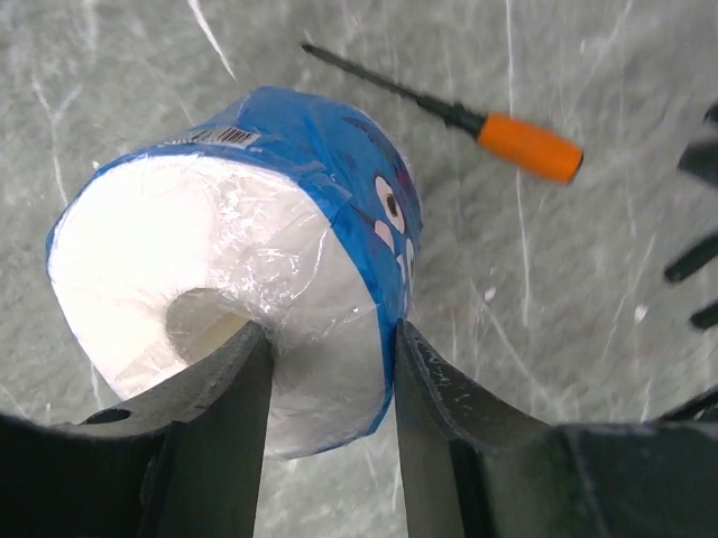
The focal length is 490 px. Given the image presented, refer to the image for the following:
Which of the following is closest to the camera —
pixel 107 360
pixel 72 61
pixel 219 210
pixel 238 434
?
pixel 238 434

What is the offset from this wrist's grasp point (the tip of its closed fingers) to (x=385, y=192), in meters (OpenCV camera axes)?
(0.015, -0.044, 0.010)

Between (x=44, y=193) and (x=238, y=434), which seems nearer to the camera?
(x=238, y=434)

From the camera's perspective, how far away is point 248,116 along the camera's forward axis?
0.149m

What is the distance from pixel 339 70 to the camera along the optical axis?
0.305 metres

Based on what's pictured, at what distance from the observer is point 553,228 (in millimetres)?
321

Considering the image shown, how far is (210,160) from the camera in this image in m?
0.123

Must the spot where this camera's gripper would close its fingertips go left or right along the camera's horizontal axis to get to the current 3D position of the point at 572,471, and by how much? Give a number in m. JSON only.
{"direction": "right", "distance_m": 0.023}

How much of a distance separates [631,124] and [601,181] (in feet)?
0.137

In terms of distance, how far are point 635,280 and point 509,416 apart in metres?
0.300

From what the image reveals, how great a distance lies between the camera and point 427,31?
30.7 cm

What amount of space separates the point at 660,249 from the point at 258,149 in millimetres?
306

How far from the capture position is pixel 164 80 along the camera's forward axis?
0.297 metres

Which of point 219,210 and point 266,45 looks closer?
point 219,210

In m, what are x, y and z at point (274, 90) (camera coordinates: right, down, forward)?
(-0.031, -0.065, 0.176)

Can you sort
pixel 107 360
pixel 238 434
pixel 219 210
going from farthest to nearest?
pixel 107 360 → pixel 219 210 → pixel 238 434

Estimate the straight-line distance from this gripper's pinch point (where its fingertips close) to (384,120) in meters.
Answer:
0.197

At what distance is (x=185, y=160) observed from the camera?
0.406 feet

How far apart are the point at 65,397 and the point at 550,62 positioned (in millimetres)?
380

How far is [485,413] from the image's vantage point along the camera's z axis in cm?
7.8

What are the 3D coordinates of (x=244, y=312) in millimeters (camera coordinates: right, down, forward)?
(-33, 12, 138)

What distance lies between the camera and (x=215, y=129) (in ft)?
0.463

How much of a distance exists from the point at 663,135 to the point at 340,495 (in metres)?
0.325

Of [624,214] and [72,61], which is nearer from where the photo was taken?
[72,61]

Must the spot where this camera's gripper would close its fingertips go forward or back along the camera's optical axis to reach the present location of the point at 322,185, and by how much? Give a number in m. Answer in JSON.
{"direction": "back", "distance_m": 0.023}

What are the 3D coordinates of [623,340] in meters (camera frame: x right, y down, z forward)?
(0.181, 0.049, 0.330)

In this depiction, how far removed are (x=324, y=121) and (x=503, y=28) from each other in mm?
212
